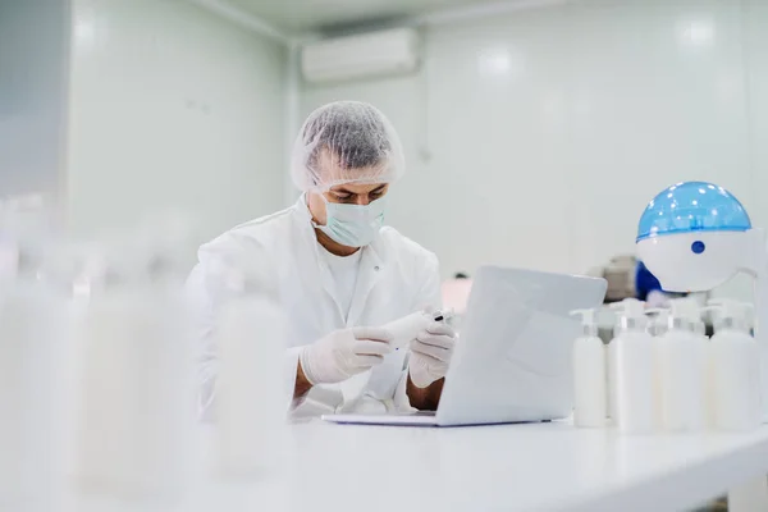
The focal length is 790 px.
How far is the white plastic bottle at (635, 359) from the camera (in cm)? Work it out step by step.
Endpoints: (630, 300), (633, 433)
Real span ≈ 17.7 cm
Apparent span = sqrt((633 - 630)^2 + (433 - 300)^2) = 133 px
Distance from the camera = focal length * real span / apparent span = 790 * 17.7 / 133 = 105.1 cm
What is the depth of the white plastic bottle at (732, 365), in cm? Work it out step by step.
Endpoints: (730, 300), (736, 431)
Real span ≈ 17.8 cm
Apparent span = sqrt((736 - 730)^2 + (431 - 300)^2) = 131 px
Distance from the camera = focal length * real span / apparent span = 790 * 17.8 / 131 = 107.3 cm
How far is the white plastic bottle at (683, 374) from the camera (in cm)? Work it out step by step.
Endpoints: (681, 303), (684, 432)
Real span ≈ 17.1 cm
Apparent span = sqrt((684 - 681)^2 + (432 - 303)^2) = 129 px
Distance from the camera = focal length * real span / apparent span = 790 * 17.1 / 129 = 104.7 cm
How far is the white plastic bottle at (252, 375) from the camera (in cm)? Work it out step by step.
Endpoints: (258, 272), (252, 478)
Real span ≈ 15.1 cm
Apparent span = sqrt((258 - 252)^2 + (478 - 272)^2) = 206 px
Distance from the camera = focal length * real span / apparent span = 790 * 15.1 / 206 = 57.9 cm
